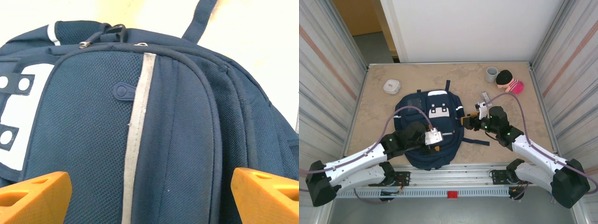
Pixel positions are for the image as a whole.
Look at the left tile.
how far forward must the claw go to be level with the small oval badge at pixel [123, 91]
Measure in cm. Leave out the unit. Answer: 4.4
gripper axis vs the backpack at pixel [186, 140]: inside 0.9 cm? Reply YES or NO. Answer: NO
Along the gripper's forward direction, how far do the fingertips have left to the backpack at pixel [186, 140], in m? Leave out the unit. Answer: 0.023
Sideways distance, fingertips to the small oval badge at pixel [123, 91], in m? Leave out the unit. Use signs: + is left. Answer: 0.019
